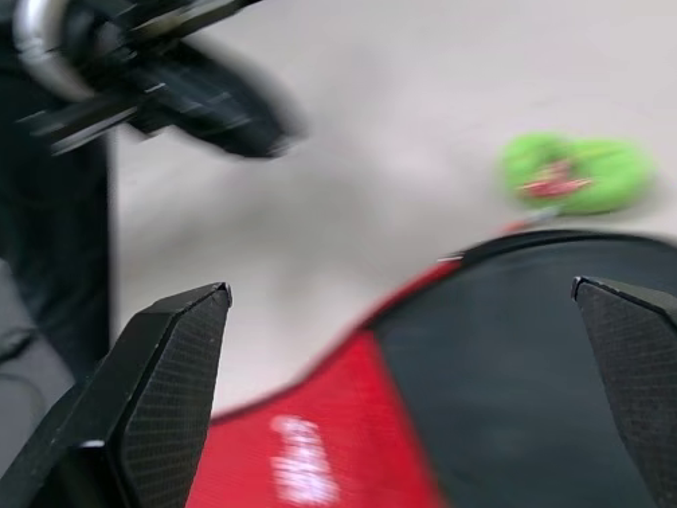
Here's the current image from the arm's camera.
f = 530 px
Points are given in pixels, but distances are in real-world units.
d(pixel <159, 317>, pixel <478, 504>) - 15.1 centimetres
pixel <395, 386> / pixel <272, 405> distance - 5.2 centimetres
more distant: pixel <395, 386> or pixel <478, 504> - pixel <395, 386>
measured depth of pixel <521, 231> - 25.8 centimetres
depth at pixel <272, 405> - 22.0 centimetres
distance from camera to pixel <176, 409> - 7.4 centimetres
